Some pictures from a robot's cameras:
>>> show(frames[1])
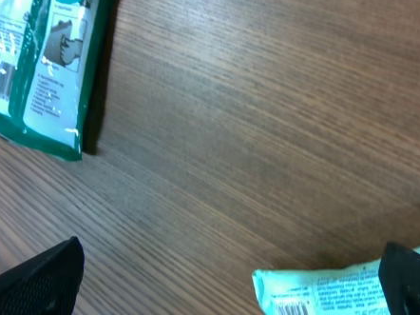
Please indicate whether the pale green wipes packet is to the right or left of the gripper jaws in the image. right
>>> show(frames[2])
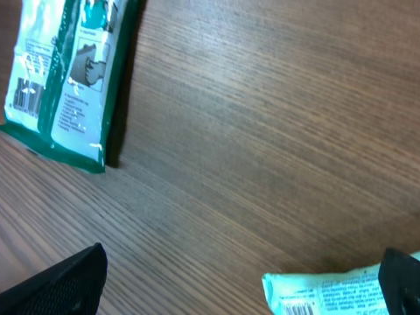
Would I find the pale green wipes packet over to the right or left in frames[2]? right
